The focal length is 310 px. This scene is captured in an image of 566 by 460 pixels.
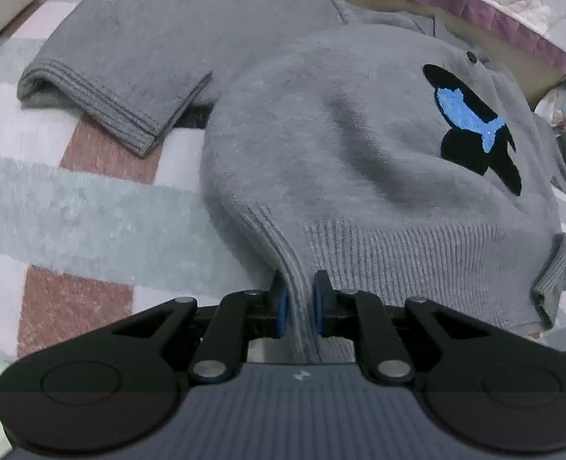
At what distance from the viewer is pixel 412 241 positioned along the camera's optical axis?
0.620 feet

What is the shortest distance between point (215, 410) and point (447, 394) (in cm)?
4.6

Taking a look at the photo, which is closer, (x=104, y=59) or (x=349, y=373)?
(x=349, y=373)

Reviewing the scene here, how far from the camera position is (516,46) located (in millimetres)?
401

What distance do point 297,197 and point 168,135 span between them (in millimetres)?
102

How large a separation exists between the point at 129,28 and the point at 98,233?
0.188m

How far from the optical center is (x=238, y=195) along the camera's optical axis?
0.526 feet

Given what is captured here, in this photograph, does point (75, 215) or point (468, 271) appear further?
point (468, 271)

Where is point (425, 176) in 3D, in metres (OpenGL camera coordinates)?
(0.098, 0.036, -0.200)

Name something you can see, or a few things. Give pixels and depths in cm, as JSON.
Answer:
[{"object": "ribbed hem", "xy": [401, 256], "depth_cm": 18.4}]

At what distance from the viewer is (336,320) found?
0.098 meters

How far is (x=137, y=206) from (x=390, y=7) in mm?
485

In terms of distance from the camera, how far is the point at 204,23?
247mm

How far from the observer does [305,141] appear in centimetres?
19.0

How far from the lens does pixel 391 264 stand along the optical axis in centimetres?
18.0

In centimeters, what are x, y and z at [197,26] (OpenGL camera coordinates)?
(-8.3, 18.8, -24.1)

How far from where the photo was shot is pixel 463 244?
20.0 cm
